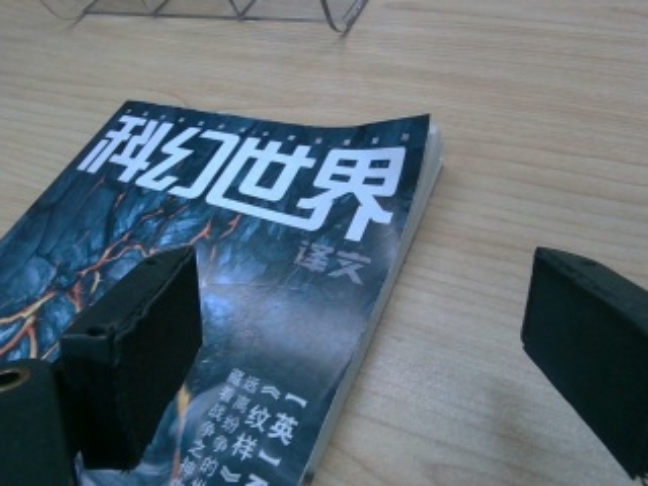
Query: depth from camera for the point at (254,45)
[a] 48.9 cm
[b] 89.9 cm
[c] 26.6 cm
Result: [c] 26.6 cm
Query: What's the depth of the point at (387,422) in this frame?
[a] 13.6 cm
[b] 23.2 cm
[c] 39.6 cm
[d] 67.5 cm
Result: [a] 13.6 cm
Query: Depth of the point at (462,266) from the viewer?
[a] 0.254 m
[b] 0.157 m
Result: [b] 0.157 m
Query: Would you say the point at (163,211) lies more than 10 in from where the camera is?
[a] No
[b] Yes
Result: [a] No
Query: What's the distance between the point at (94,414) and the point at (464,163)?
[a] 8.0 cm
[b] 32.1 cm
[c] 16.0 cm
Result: [c] 16.0 cm
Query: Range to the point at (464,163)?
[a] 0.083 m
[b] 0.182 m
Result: [b] 0.182 m
